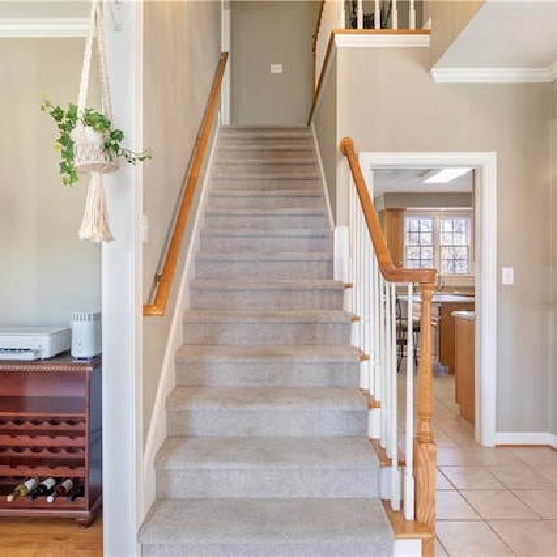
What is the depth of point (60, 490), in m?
2.32
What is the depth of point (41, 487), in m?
2.30
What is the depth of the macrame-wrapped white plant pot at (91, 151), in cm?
154.3
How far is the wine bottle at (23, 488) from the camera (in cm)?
225.6
